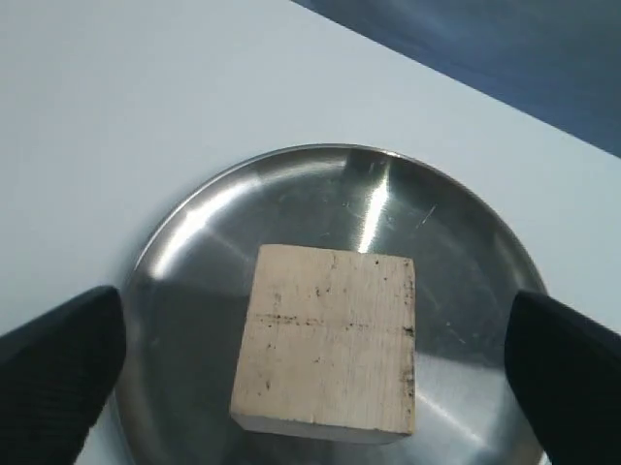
forward TCP travel left to the plate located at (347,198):
22.4 cm
lateral correction for the plate:
Right
